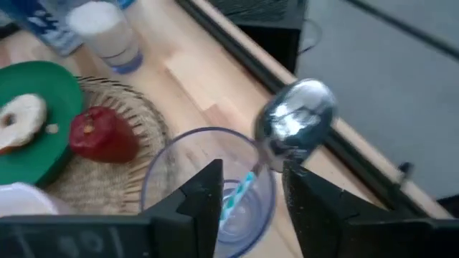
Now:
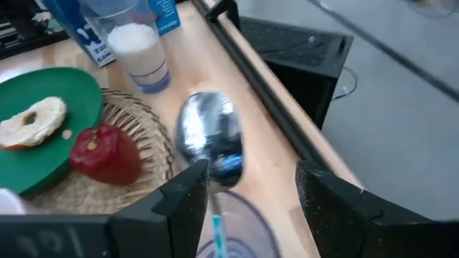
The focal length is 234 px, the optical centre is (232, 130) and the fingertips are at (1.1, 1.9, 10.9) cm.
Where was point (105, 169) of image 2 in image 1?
[106, 149]
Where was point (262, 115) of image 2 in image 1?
[239, 72]
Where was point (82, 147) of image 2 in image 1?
[79, 133]
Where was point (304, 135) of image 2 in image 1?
[284, 84]
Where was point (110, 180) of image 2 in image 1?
[113, 159]
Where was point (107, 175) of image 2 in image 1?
[110, 154]
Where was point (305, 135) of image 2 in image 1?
[285, 84]
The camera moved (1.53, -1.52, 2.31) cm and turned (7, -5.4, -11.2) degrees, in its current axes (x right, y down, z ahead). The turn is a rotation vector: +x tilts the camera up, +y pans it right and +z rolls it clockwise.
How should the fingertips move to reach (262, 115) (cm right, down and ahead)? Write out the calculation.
Match in image 1: (239, 72)
Lens distortion: small
Without the rotation = (239, 72) rotated by (-7, 5.4, 11.2) degrees = (269, 106)
Parallax in y = 106 − 115 = -9 px, too small to triangulate
Estimated depth ≈ 34.8 cm
Right of the camera = (x − centre x) × depth ÷ focal length = (262 − 232) × 34.8 ÷ 234 = 4.5 cm
Down from the camera = (y − centre y) × depth ÷ focal length = (115 − 130) × 34.8 ÷ 234 = -2.2 cm
From the fingertips = (right, down, depth) − fingertips = (4.5, -2.2, 34.8) − (1.1, 1.9, 10.9) = (3.4, -4.1, 23.9) cm
Would the fingertips close on that exact spot? no
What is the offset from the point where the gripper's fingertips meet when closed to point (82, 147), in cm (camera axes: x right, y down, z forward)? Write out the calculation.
Match in image 1: (79, 133)
Lens distortion: small
Without the rotation = (79, 133) rotated by (-7, 5.4, 11.2) degrees = (108, 134)
Parallax in x = 108 − 82 = 26 px
Pixels from centre = 108 − 232 = -124 px
Depth = (focal length × move right − pixels from centre × move ahead) ÷ parallax = (234 × 1.53 − (-124) × 2.31) ÷ 26 = (358.02 − (-286.44)) ÷ 26 = 644.46 ÷ 26 = 24.8 cm
Right of the camera ≈ -16.1 cm
Down from the camera ≈ 1.9 cm
From the fingertips = (right, down, depth) − fingertips = (-16.1, 1.9, 24.8) − (1.1, 1.9, 10.9) = (-17.2, 0.0, 13.9) cm
Would the fingertips close on that exact spot? no
